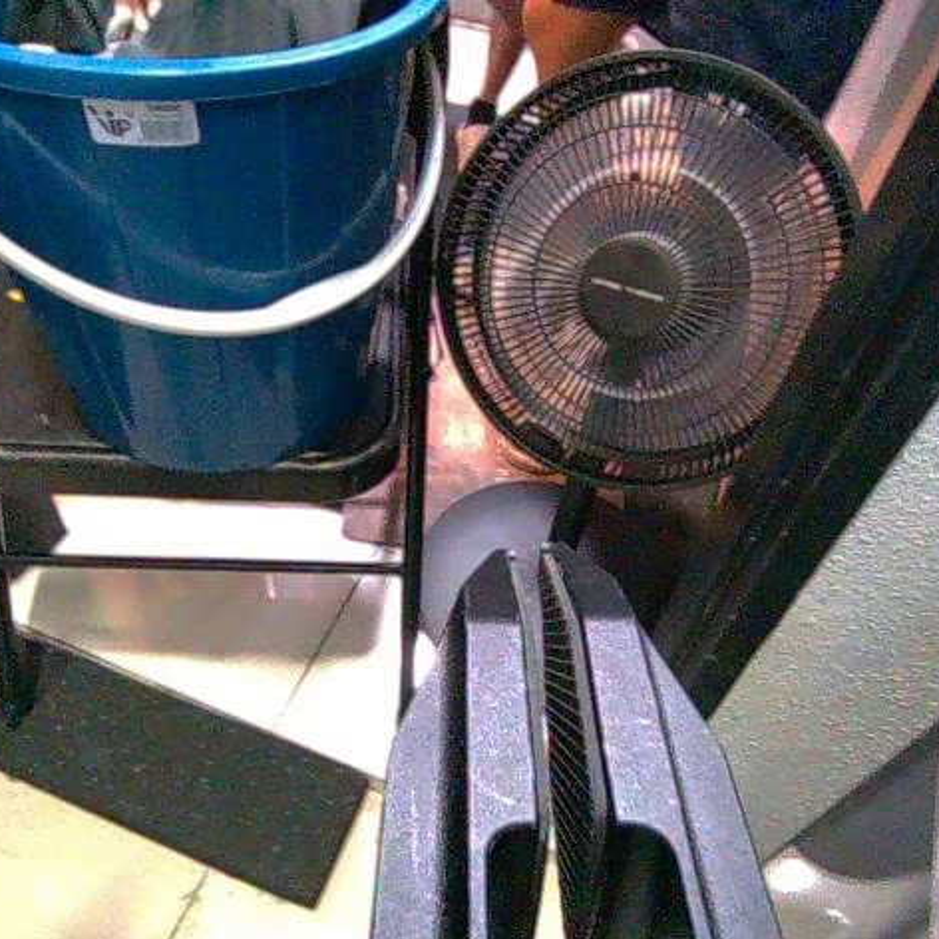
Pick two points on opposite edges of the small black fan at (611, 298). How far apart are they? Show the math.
Real span ≈ 32.4 cm
Opposite edges: (533, 454), (728, 65)
Span in pixels = √((728 - 533)² + (454 - 65)²) = 435 px
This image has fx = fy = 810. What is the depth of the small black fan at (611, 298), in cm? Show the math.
Distance = focal length × real span / span in pixels = 810 × 32.4 / 435 = 60.3 cm
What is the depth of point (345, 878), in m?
0.766
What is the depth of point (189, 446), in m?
0.543
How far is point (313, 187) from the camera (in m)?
0.418
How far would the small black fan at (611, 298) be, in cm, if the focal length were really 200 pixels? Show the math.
Distance = focal length × real span / span in pixels = 200 × 32.4 / 435 = 14.9 cm
